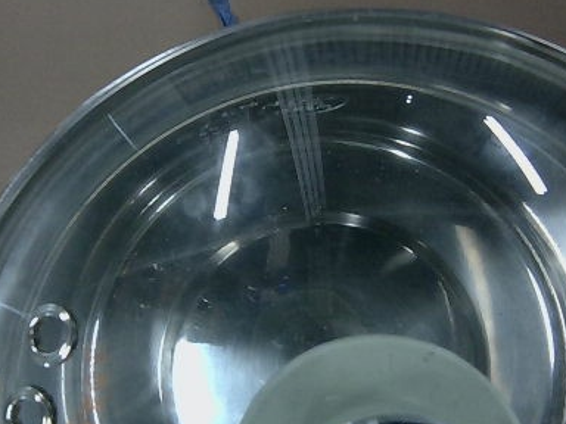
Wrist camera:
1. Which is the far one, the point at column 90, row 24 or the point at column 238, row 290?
the point at column 90, row 24
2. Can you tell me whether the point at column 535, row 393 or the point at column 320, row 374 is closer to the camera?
the point at column 320, row 374
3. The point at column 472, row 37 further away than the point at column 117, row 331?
nope
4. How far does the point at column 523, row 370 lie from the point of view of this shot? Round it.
around 11 inches
